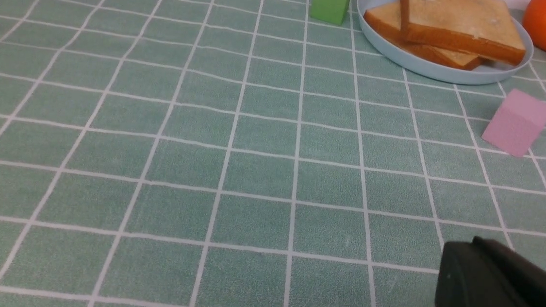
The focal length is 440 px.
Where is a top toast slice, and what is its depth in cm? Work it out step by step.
Pixel: (456, 20)
Endpoints: (401, 8), (518, 34)
Size in the image = √((518 - 401)² + (34 - 8)²) = 120 px
Actual size ≈ 11.3 cm
Distance from the camera = focal length · actual size / size in the image = 440 · 11.3 / 120 = 41.4 cm
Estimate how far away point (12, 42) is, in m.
0.337
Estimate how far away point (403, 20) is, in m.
0.408
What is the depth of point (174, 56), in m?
0.359
